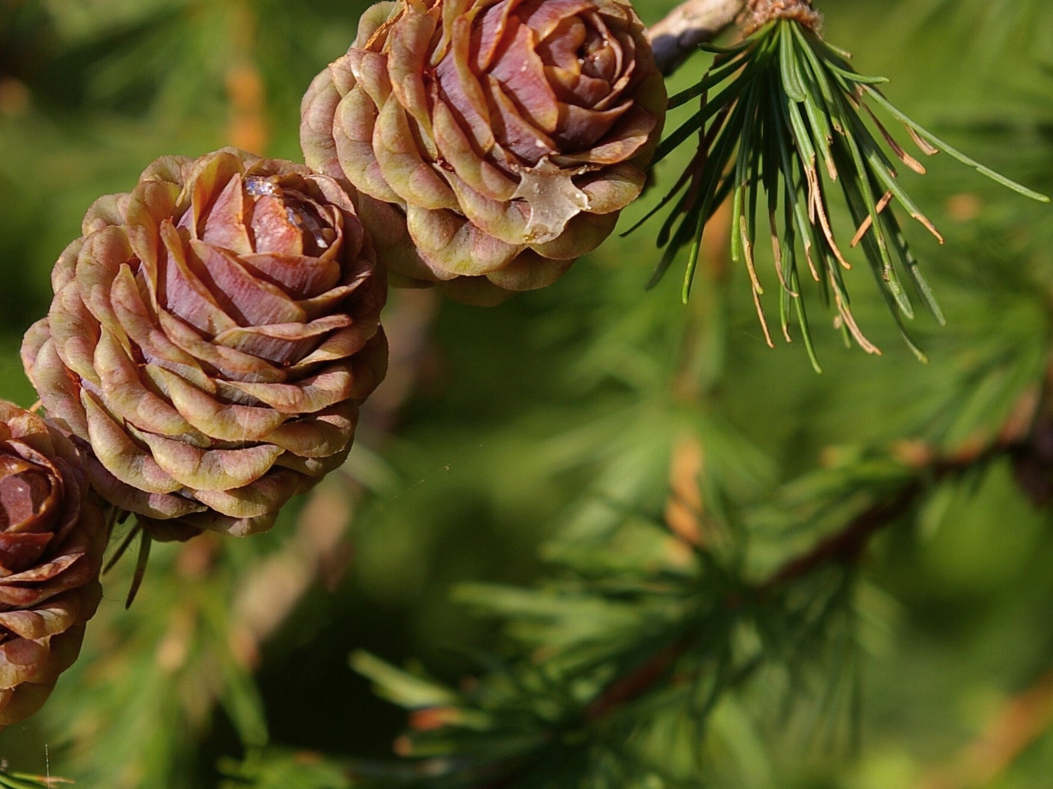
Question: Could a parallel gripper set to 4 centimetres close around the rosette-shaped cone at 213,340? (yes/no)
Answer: Yes.

